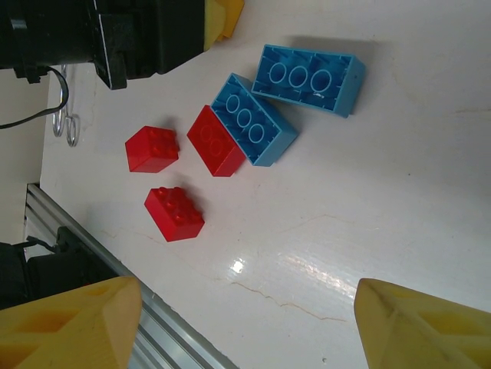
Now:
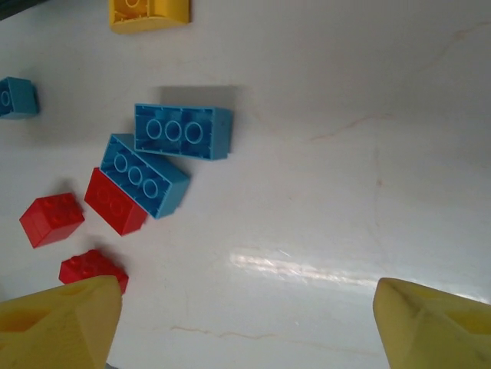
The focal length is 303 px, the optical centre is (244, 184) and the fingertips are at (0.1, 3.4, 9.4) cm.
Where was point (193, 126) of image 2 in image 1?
[322, 74]
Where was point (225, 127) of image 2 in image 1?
[357, 82]
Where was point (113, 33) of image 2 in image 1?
out of view
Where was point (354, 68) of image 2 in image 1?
out of view
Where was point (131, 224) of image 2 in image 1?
[225, 167]
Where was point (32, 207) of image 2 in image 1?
[139, 133]
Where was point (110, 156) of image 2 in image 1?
[224, 95]
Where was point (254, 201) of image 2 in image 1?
[364, 169]
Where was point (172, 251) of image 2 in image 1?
[256, 206]
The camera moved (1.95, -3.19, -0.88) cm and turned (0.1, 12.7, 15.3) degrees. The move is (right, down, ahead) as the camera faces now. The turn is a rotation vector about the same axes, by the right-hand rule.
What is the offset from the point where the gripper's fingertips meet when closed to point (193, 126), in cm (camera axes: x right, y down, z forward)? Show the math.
In image 1: (322, 74)
Lens distortion: small
Without the rotation = (322, 74) rotated by (-0.1, -12.7, -15.3) degrees = (223, 69)
Shift in y = 69 - 126 = -57 px
Pixels from centre = 69 - 184 = -115 px
Depth = (focal length × move down - pixels from centre × move ahead) / shift = (303 × (-3.19) - (-115) × (-0.88)) / (-57) = (-966.57 - 101.2) / (-57) = -1067.77 / (-57) = 18.7 cm
Right of the camera = (x - centre x) × depth / focal length = (193 - 244) × 18.7 / 303 = -3.1 cm
Down from the camera = (y - centre y) × depth / focal length = (126 - 184) × 18.7 / 303 = -3.6 cm
From the fingertips = (right, down, depth) - fingertips = (-3.1, -3.6, 18.7) - (0.1, 3.4, 9.4) = (-3.2, -7.0, 9.3) cm
Would the fingertips close on that exact spot? no
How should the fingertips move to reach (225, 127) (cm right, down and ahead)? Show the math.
In image 1: (357, 82)
Lens distortion: small
Without the rotation = (357, 82) rotated by (-0.1, -12.7, -15.3) degrees = (257, 71)
Shift in y = 71 - 127 = -56 px
Pixels from centre = 71 - 184 = -113 px
Depth = (focal length × move down - pixels from centre × move ahead) / shift = (303 × (-3.19) - (-113) × (-0.88)) / (-56) = (-966.57 - 99.44) / (-56) = -1066.01 / (-56) = 19.0 cm
Right of the camera = (x - centre x) × depth / focal length = (225 - 244) × 19.0 / 303 = -1.2 cm
Down from the camera = (y - centre y) × depth / focal length = (127 - 184) × 19.0 / 303 = -3.6 cm
From the fingertips = (right, down, depth) - fingertips = (-1.2, -3.6, 19.0) - (0.1, 3.4, 9.4) = (-1.3, -7.0, 9.6) cm
Would the fingertips close on that exact spot? no
